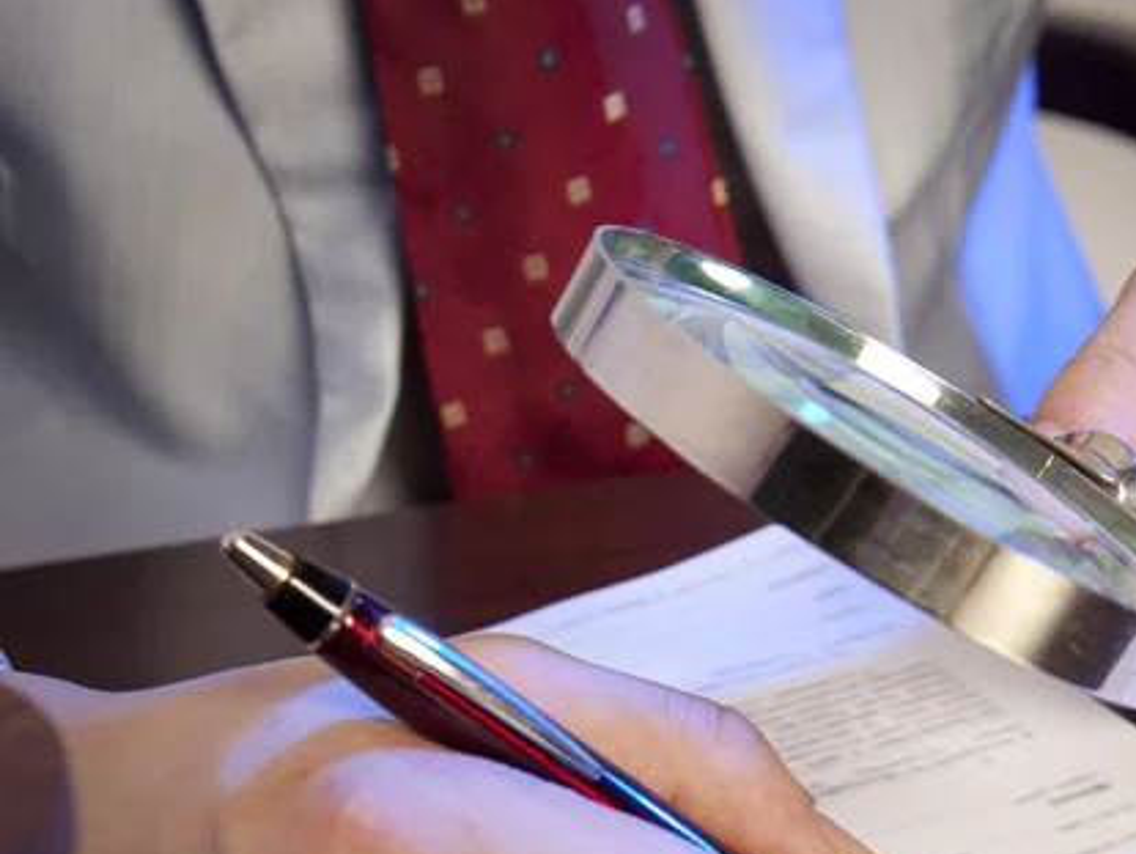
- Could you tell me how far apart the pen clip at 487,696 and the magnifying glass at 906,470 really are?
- Approx. 70 millimeters
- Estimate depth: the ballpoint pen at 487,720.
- Approx. 417 millimeters
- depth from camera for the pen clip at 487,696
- Approx. 415 millimeters
